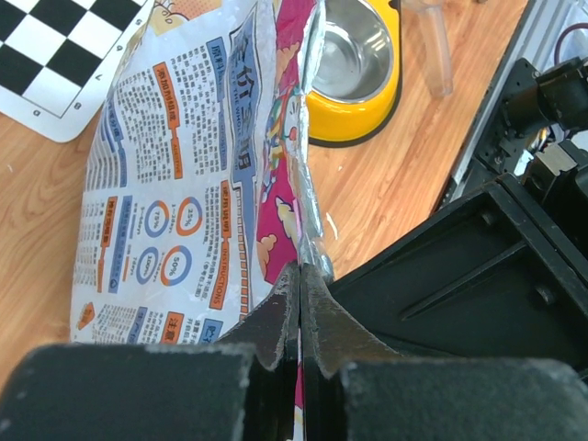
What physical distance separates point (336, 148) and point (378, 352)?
42.7cm

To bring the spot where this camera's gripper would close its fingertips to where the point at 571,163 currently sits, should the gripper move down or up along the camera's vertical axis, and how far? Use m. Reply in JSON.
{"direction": "up", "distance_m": 0.035}

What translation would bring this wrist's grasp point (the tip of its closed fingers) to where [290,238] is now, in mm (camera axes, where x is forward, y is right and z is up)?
(4, -4, 12)

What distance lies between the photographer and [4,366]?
1.130ft

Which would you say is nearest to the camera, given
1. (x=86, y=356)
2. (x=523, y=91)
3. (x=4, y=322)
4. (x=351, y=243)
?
(x=86, y=356)

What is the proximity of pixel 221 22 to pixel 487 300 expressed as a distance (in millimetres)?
183

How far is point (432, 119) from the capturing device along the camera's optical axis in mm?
542

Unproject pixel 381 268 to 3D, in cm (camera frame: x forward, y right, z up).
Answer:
(14.7, 3.3, -1.8)

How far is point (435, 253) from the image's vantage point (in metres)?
0.141

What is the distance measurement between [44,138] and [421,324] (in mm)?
383

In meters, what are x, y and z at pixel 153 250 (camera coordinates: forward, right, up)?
(0.242, -0.085, -0.018)

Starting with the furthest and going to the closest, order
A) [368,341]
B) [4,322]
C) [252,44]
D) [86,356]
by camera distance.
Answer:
1. [4,322]
2. [252,44]
3. [368,341]
4. [86,356]

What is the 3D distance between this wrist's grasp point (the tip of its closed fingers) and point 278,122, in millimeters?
60

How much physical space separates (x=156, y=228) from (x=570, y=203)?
21.1cm

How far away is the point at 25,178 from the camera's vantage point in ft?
1.202

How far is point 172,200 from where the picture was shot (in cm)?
24.0

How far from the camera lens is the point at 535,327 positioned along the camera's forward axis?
121 mm

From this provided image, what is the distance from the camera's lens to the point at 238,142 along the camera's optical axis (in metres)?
0.196

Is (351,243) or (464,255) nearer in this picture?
(464,255)

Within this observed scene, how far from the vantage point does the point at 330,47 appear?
0.487 metres

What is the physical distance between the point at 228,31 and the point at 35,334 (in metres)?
0.316

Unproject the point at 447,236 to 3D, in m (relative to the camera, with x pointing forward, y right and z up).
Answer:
(0.141, 0.055, -0.006)

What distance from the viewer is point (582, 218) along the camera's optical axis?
0.389ft

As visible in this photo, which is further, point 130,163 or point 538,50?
point 538,50

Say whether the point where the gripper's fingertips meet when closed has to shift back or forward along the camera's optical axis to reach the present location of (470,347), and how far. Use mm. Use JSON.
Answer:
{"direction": "back", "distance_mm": 22}

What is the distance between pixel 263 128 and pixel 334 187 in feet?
1.016

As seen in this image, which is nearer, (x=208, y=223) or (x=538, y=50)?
(x=208, y=223)
